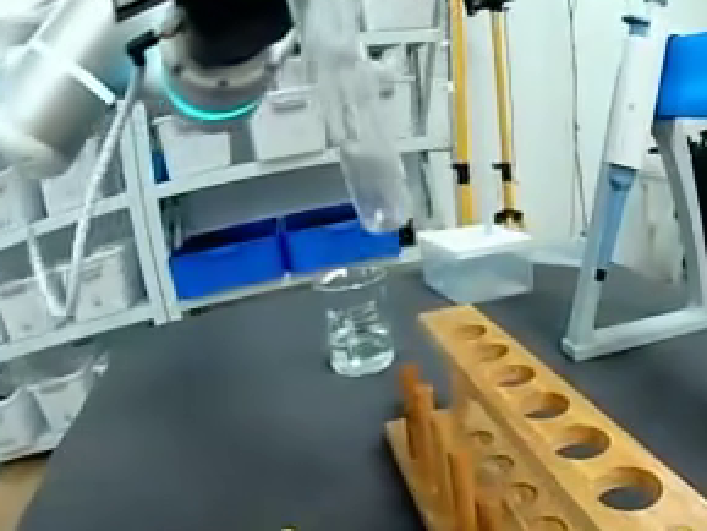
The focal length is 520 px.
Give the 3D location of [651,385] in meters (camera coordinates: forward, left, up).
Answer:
(0.333, -0.223, -0.086)

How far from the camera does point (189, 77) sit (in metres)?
0.317

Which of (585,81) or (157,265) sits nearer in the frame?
(157,265)

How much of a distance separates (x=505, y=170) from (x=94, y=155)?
1.602 m

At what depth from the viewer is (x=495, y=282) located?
22.80 inches

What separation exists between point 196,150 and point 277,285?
1.909 feet

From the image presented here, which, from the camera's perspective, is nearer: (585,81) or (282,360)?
(282,360)

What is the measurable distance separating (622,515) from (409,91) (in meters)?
1.851

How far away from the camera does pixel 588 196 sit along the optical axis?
8.447 ft

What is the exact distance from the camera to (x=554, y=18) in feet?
7.739

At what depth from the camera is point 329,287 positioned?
46.3 centimetres

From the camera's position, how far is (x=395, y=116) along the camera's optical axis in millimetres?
1841

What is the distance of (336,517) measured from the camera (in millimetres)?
268

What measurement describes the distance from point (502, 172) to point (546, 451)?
196.7 cm

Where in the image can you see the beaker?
(358, 316)

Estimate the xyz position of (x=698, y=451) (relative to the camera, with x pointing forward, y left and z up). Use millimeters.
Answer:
(245, -206, -109)

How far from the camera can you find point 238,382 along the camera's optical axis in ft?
1.573

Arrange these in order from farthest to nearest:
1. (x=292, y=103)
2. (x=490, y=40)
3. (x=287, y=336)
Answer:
1. (x=490, y=40)
2. (x=292, y=103)
3. (x=287, y=336)
